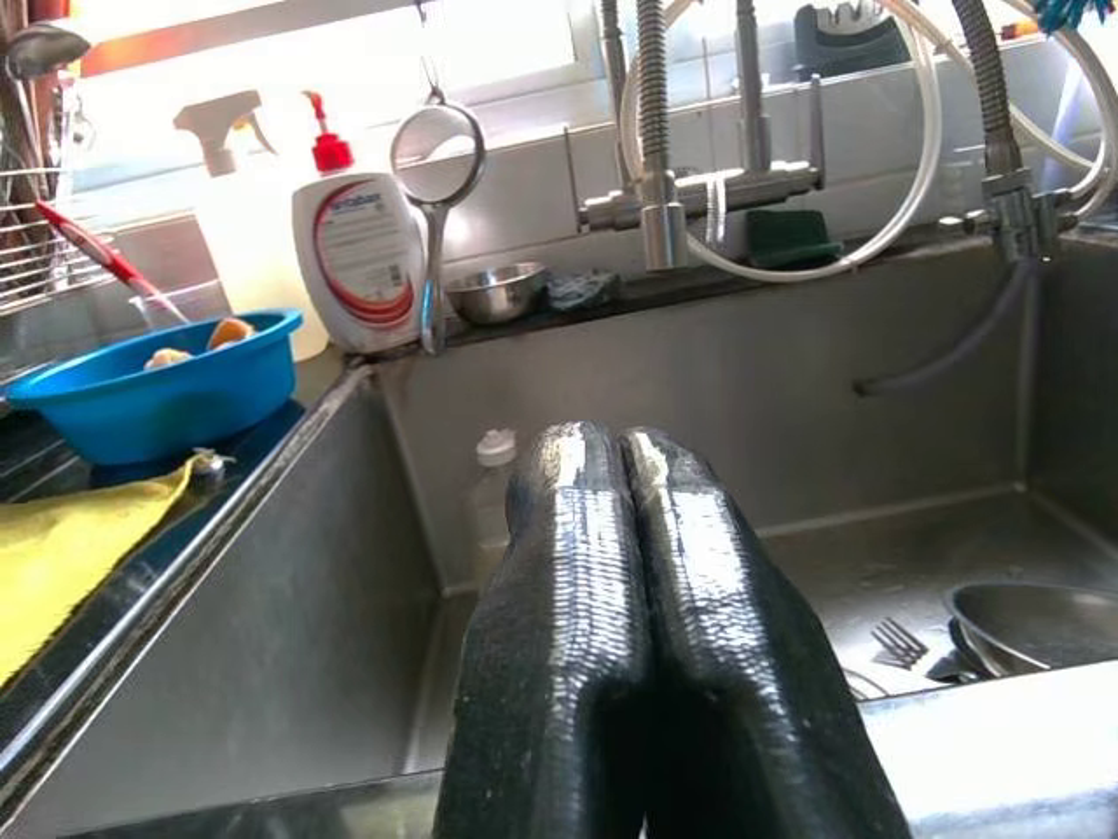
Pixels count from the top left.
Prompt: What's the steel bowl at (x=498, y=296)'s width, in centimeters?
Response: 7.4

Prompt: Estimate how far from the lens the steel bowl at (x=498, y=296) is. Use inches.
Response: 21.2

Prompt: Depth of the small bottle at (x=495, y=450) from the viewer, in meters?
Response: 0.500

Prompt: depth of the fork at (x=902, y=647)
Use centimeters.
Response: 47.9

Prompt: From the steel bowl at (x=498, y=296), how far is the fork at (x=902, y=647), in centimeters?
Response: 38.6

